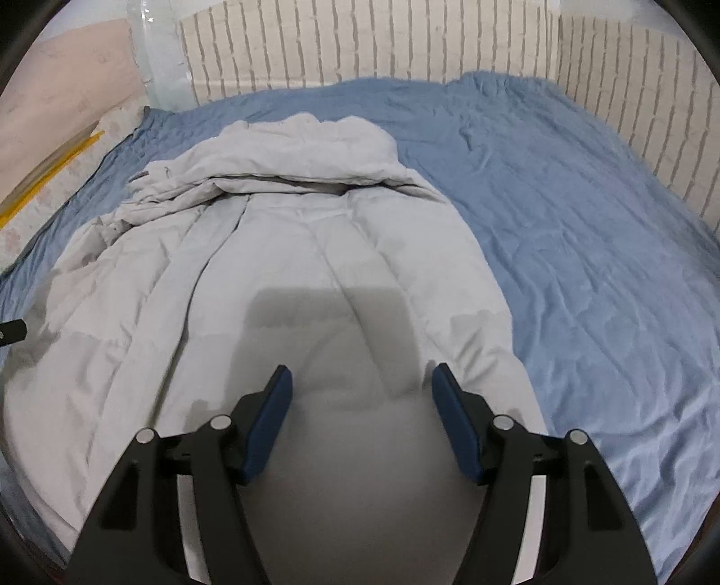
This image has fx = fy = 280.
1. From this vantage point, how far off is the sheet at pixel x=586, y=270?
261 mm.
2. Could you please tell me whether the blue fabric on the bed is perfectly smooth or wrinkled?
Wrinkled
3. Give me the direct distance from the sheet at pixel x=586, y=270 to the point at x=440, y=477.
310 mm.
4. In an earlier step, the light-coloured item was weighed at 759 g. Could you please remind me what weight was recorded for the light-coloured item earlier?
759 g
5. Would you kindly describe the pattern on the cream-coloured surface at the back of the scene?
Darker vertical stripes
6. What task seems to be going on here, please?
The gripper seems to be handling or folding a garment laid out on a bed.
